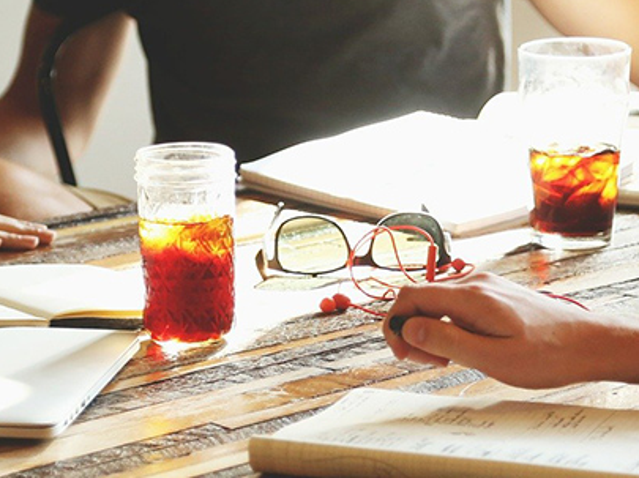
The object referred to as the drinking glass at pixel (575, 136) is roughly 0.14 m long.
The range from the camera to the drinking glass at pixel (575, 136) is 1.35 m.
